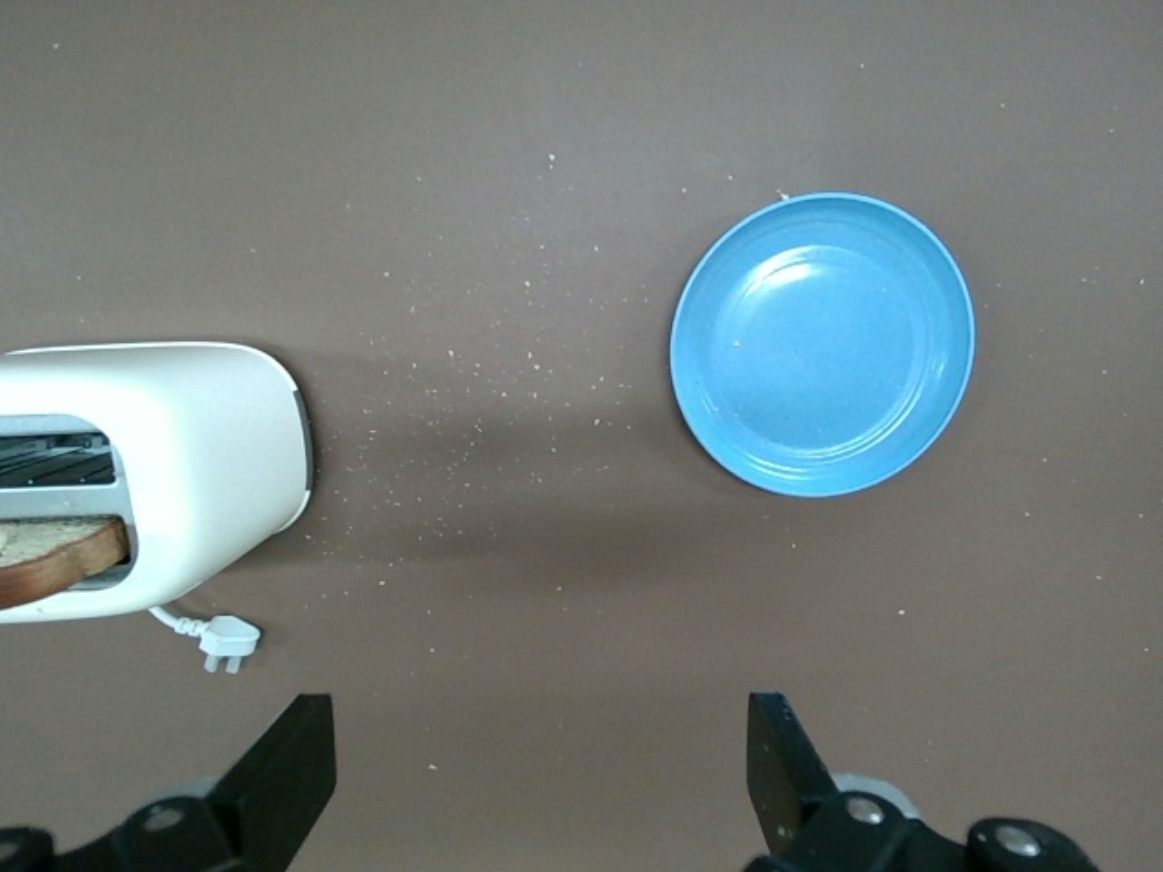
<question>Grasp planning: width of the blue plate located at (822, 336)?</question>
<answer>19.8 cm</answer>
<question>The toasted slice located at (46, 553) — depth?</question>
<answer>30.4 cm</answer>
<question>distance camera the blue plate located at (822, 336)</question>
<answer>47.6 cm</answer>
